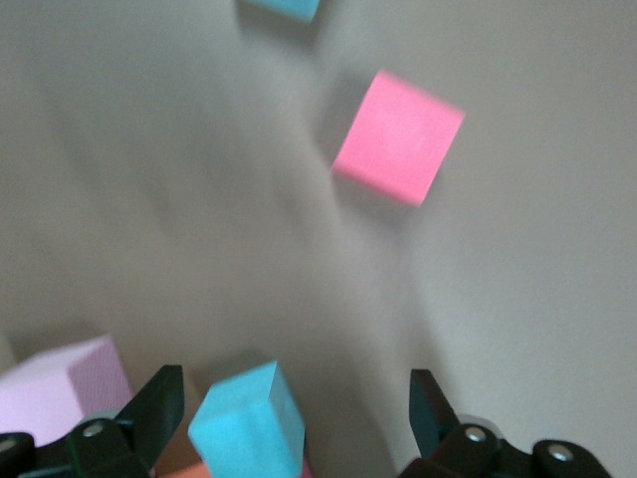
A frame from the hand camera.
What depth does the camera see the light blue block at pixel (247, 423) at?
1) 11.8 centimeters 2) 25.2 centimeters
2

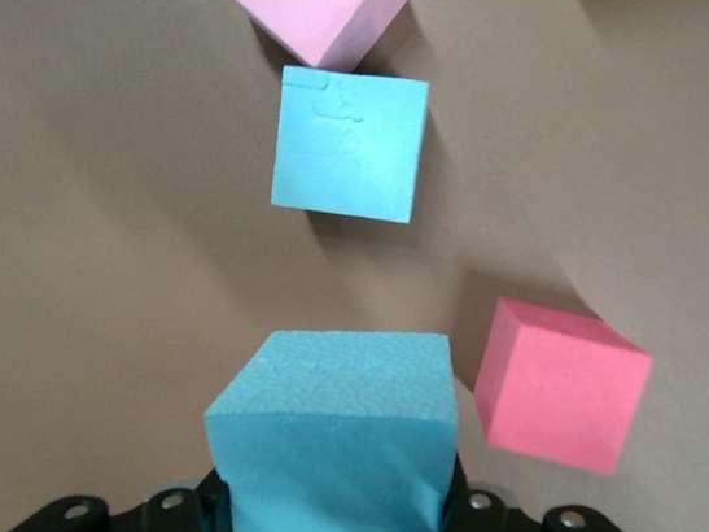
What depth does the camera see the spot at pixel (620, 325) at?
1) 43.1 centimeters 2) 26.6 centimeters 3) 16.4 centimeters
2

